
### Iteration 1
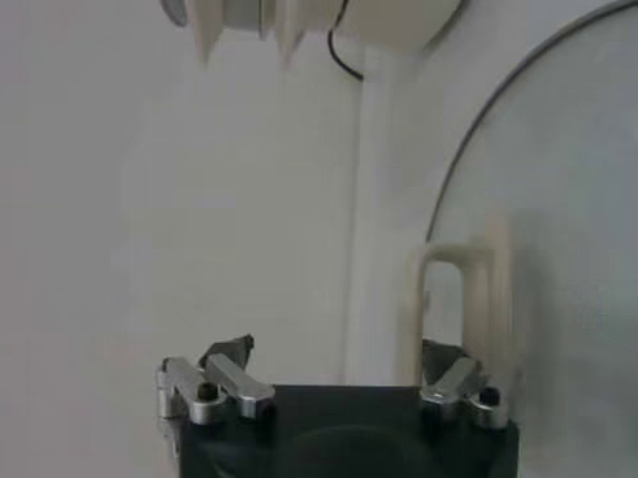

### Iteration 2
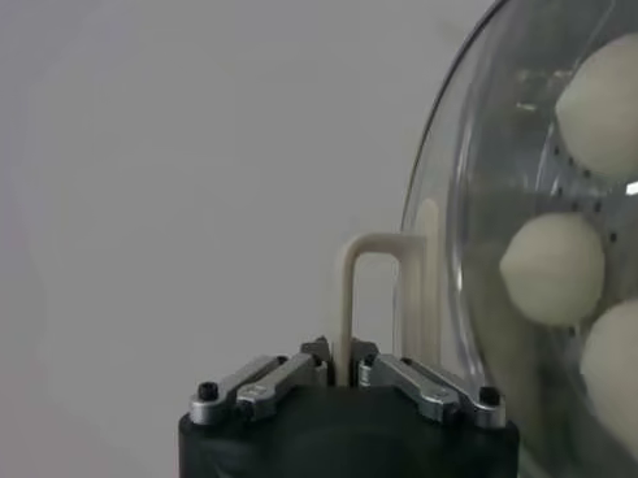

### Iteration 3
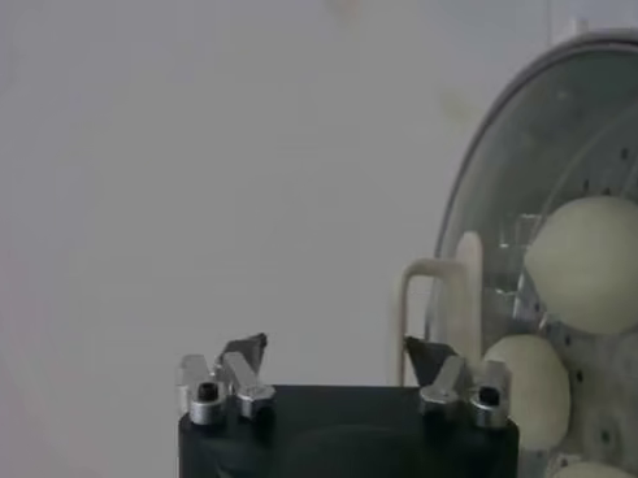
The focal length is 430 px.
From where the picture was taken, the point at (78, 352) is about 48.7 cm away.
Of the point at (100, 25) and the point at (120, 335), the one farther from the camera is the point at (100, 25).
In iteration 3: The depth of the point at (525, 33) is 59.0 cm.
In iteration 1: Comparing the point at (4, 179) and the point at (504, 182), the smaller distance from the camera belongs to the point at (504, 182).
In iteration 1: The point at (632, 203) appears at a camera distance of 16.2 cm.
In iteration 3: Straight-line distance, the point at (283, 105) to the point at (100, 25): 27.5 cm.
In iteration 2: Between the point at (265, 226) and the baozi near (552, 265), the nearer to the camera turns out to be the baozi near (552, 265).
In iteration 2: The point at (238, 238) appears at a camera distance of 48.4 cm.
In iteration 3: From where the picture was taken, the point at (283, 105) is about 56.1 cm away.
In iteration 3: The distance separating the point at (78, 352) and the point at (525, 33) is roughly 70.8 cm.
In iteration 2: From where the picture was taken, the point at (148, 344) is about 44.7 cm away.
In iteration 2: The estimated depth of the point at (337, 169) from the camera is 51.7 cm.
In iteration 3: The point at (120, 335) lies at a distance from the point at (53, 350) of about 7.6 cm.
